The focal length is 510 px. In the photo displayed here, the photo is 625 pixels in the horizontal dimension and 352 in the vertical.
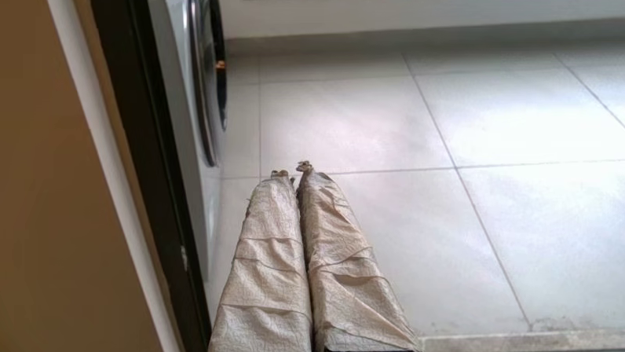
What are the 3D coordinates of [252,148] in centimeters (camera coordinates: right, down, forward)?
(-21.3, -9.5, 176.2)

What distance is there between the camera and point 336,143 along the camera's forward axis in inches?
70.04

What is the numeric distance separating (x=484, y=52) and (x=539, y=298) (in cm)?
131.3

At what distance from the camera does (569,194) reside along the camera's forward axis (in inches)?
61.72

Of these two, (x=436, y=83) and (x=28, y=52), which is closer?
(x=28, y=52)

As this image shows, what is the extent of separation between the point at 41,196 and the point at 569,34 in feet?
7.816

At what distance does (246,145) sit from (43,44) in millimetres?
1348

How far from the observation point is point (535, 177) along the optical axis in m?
1.634

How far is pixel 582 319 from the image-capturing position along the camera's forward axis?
122.1 centimetres

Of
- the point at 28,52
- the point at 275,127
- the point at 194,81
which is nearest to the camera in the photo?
the point at 28,52

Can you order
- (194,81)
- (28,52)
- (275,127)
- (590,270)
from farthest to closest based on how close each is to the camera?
(275,127) → (590,270) → (194,81) → (28,52)

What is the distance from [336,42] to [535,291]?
4.649ft

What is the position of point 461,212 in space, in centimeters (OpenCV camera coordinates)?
(41.5, 10.6, 150.6)

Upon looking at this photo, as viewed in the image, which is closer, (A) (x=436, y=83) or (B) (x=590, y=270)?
(B) (x=590, y=270)

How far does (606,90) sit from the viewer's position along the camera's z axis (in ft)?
6.659

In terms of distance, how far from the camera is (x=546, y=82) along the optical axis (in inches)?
82.20

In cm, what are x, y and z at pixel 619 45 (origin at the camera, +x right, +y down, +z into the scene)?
(126.1, -53.6, 232.2)

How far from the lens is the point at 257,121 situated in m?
1.896

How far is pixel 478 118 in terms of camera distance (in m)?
1.898

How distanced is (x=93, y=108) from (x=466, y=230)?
1.167m

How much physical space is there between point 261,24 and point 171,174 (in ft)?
5.665

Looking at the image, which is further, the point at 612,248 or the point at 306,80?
the point at 306,80

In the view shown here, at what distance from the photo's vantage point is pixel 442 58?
2255 mm
